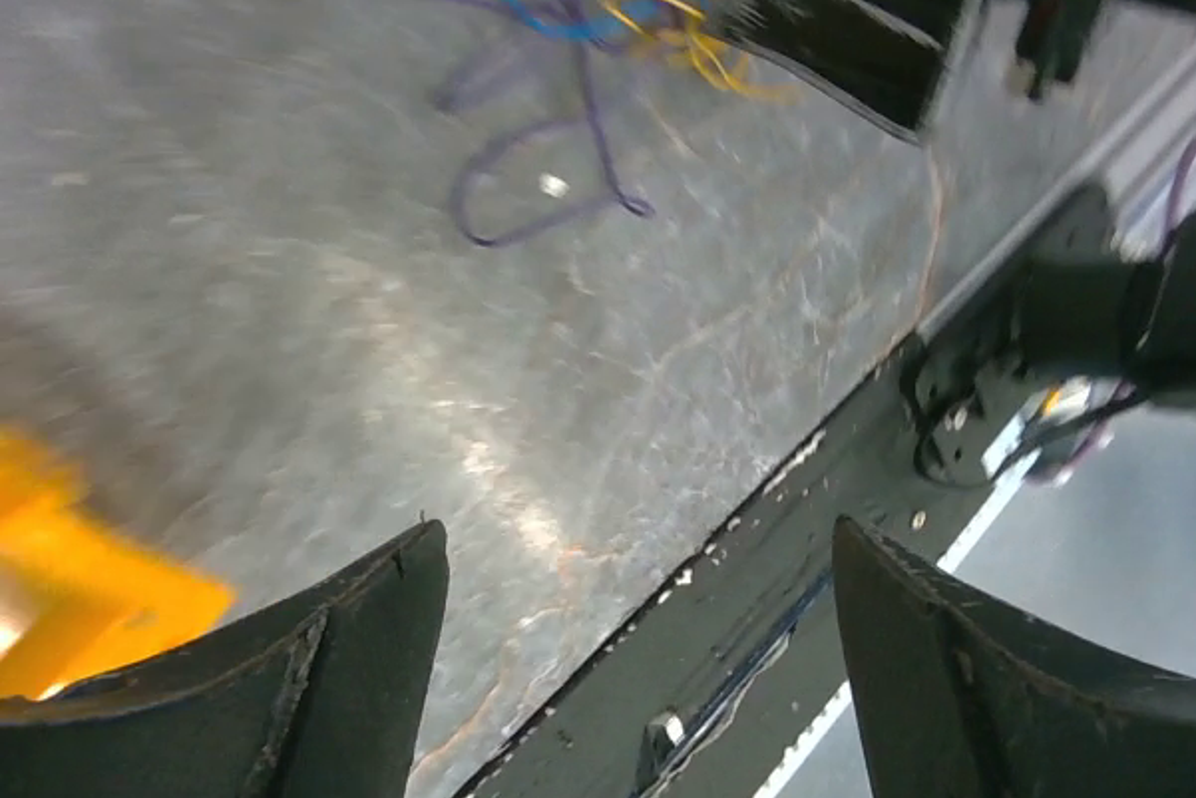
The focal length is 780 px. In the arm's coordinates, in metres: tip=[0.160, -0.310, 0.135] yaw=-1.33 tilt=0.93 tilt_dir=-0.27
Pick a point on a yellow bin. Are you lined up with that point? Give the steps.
Yellow bin: pixel (148, 607)
Going straight down, the gripper lands at: (428, 473)
Offset right in the picture ≈ -0.079 m
Offset up in the picture ≈ -0.019 m
Picture right, in the arm's axes = (cos(yaw), sin(yaw)) = (cos(-1.33), sin(-1.33)) = (0.238, -0.971)
Picture up, in the arm's axes = (-sin(yaw), cos(yaw)) = (0.971, 0.238)
Move = offset right × picture right + offset up × picture up = -0.079 × (0.238, -0.971) + (-0.019) × (0.971, 0.238) = (-0.037, 0.072) m
New position = tip + move = (0.160, -0.310) + (-0.037, 0.072) = (0.123, -0.238) m
Length of the move = √((-0.037)² + 0.072²) = 0.081 m
Lined up (within 0.02 m)? 0.081 ≥ 0.02, so no
